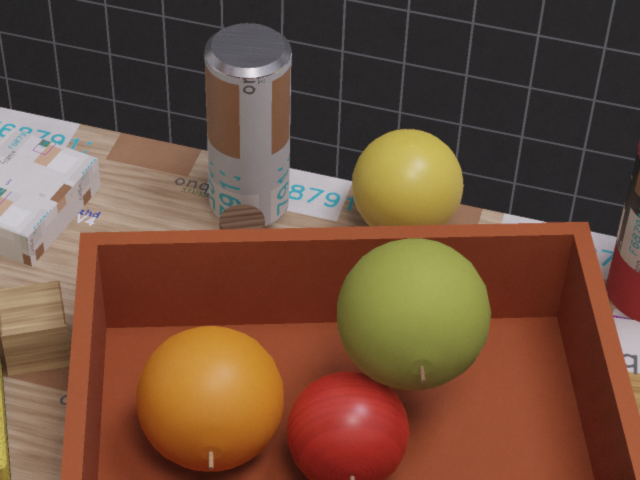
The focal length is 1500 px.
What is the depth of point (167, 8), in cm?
136.3
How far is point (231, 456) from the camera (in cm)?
80.6
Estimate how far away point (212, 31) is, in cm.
136.6
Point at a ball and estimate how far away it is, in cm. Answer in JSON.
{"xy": [407, 180], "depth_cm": 93.3}
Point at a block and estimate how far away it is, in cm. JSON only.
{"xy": [34, 328], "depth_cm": 87.0}
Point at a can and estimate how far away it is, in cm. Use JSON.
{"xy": [248, 119], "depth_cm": 91.7}
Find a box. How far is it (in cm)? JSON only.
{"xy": [40, 193], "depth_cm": 96.7}
